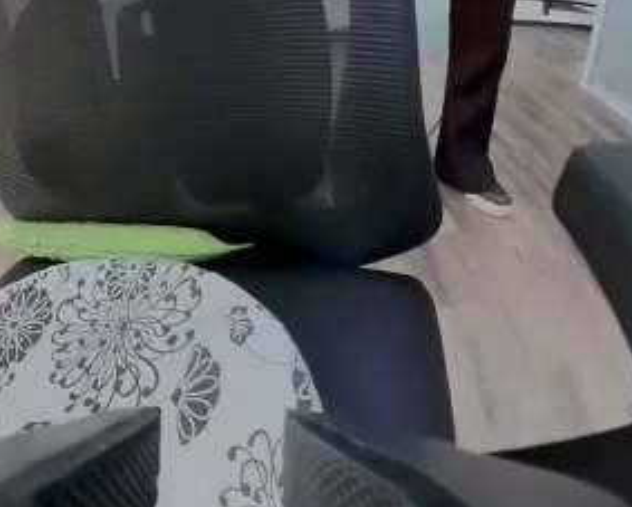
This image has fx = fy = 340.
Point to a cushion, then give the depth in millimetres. 101,342, 241 mm
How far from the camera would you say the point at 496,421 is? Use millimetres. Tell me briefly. Close to 606 mm.
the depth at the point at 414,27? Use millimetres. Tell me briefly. Maybe 197 mm.
